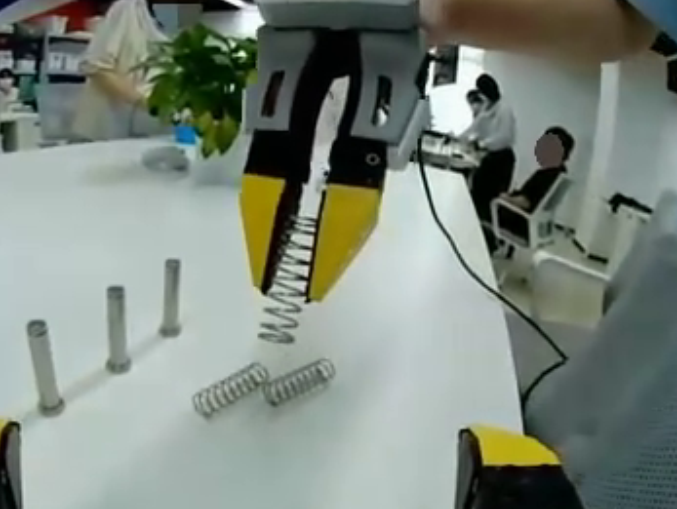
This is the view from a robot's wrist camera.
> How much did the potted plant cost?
I can't tell the plant's price from a photo.
> Give me the depth of the loose springs at 231,391. I need it in inches.
9.1
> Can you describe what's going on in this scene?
A gripper is holding a metal spring above a white table, where two more springs lie near a row of three upright metal posts. Behind the table are a leafy green plant and a few people in what looks like an office or workshop.
> depth of the point at 340,236
I need it in inches.
6.2
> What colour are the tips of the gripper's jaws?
The jaw tips are yellow and black.
> Which is the far one, the point at 438,8 or the point at 478,229?
point at 478,229
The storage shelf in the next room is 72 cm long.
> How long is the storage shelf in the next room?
72 cm
